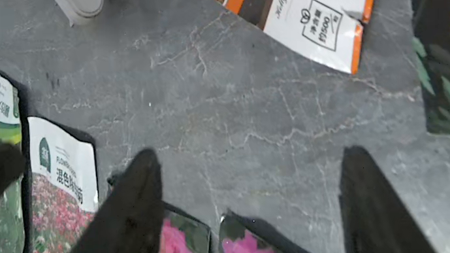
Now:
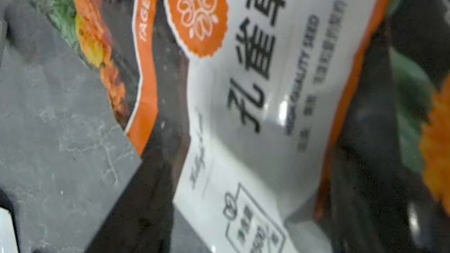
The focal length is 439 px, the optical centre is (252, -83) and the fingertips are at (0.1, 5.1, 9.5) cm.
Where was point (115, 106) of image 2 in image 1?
out of view
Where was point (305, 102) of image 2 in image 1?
out of view
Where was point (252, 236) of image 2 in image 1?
[320, 25]
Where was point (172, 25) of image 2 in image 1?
out of view
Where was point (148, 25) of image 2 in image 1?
out of view
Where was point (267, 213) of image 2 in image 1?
[331, 6]
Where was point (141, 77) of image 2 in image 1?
out of view
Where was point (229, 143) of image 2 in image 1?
out of view
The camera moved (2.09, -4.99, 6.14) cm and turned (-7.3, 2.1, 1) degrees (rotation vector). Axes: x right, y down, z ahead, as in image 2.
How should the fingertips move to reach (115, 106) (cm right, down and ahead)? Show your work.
Match in image 1: out of view, so can't triangulate
Depth by eye ≈ 14.3 cm
Right of the camera ≈ -4.5 cm
Down from the camera ≈ 5.7 cm
Offset = (right, down, depth) - fingertips = (-4.5, 5.7, 14.3) - (0.1, 5.1, 9.5) = (-4.6, 0.6, 4.8) cm
Would the fingertips close on that exact spot? no
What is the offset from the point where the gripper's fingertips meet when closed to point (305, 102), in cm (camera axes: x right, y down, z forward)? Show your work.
Match in image 1: out of view, so can't triangulate
Depth by eye ≈ 8.7 cm
Right of the camera ≈ 1.1 cm
Down from the camera ≈ 3.4 cm
Offset = (right, down, depth) - fingertips = (1.1, 3.4, 8.7) - (0.1, 5.1, 9.5) = (1.0, -1.7, -0.8) cm
Would the fingertips close on that exact spot? no
